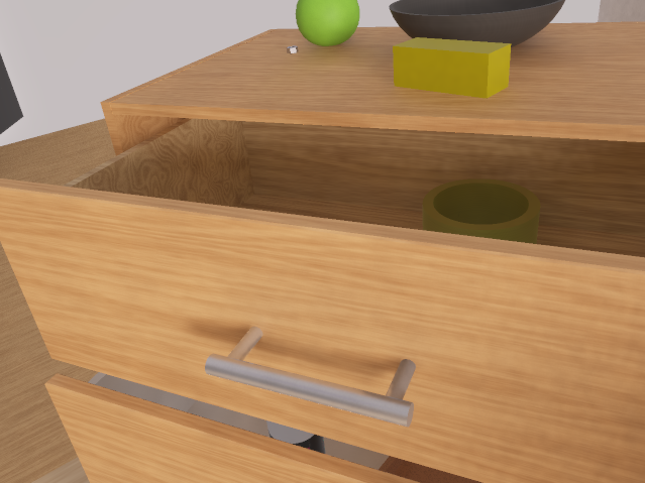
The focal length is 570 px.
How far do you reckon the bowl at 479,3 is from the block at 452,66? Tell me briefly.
I'd say 20.7 cm.
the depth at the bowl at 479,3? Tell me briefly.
Looks like 53.7 cm.
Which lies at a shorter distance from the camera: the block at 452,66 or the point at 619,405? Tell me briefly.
the point at 619,405
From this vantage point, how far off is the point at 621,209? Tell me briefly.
It's about 48.4 cm away.
